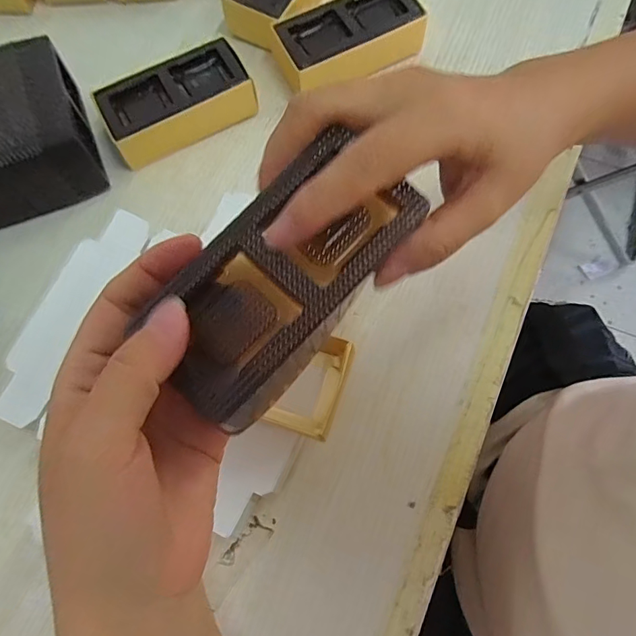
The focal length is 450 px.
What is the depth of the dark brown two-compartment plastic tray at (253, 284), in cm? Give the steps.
Endpoints: (413, 185), (196, 415)
Actual span ~ 11.1 cm
Apparent span = sqrt((413 - 196)**2 + (415 - 185)**2) = 316 px
Distance from the camera = focal length * actual span / apparent span = 450 * 11.1 / 316 = 15.8 cm
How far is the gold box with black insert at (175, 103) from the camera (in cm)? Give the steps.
Endpoints: (108, 135), (248, 73)
Actual span ~ 11.9 cm
Apparent span = sqrt((248 - 108)**2 + (135 - 73)**2) = 153 px
Distance from the camera = focal length * actual span / apparent span = 450 * 11.9 / 153 = 35.0 cm
